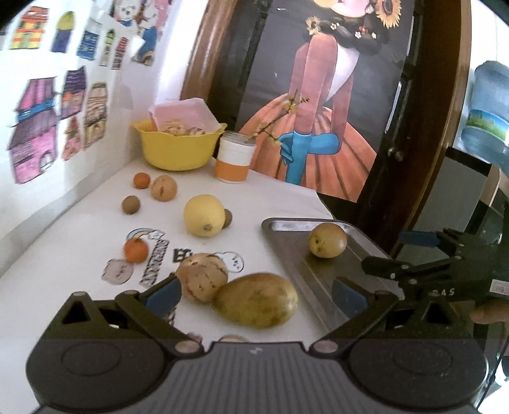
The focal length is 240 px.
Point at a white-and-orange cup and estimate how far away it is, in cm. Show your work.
Position in the image: (234, 162)
Edge pixels: (228, 181), (240, 133)
Span in the image = √((240 - 228)² + (181 - 133)²) = 49 px
Actual span ≈ 11.1 cm
Distance = focal length × actual span / span in the image = 240 × 11.1 / 49 = 54.4 cm
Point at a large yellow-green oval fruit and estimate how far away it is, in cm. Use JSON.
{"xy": [258, 301], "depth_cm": 18.2}
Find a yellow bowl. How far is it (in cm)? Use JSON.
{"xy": [178, 153], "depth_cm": 44.3}
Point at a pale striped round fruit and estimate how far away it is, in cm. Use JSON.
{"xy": [202, 280], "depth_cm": 19.4}
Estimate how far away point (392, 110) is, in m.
0.79
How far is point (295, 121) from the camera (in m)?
0.80
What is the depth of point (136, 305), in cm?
8.2
